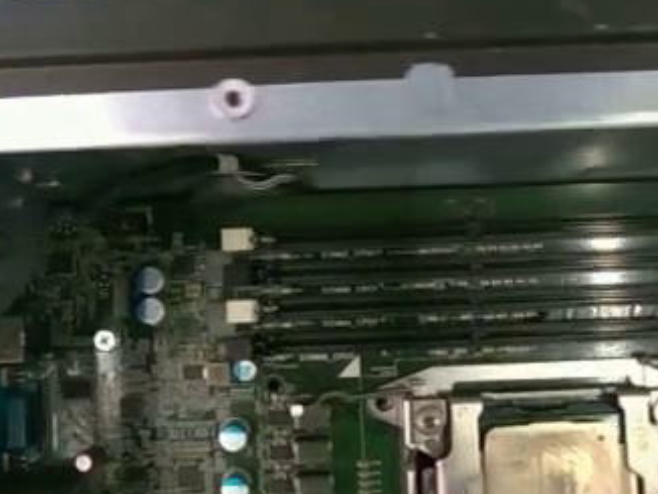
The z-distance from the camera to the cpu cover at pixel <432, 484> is 9 inches.
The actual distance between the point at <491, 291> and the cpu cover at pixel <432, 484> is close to 2 inches.
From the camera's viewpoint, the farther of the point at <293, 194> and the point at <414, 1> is the point at <293, 194>.
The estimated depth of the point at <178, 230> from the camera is 9 inches.
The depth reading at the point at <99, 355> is 9 inches.
